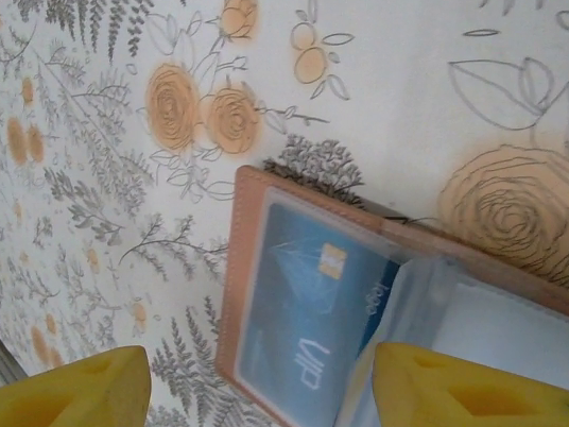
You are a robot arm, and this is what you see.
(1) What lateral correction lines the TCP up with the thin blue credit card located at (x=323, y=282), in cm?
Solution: 2 centimetres to the right
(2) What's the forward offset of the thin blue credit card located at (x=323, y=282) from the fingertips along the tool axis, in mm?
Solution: 47 millimetres
